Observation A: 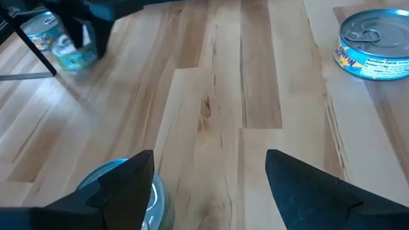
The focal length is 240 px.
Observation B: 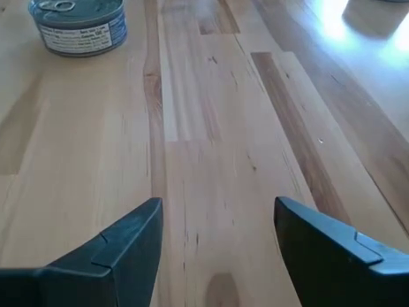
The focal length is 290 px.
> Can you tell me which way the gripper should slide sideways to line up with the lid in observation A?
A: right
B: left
A: right
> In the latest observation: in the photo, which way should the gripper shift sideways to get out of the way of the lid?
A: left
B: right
B: right
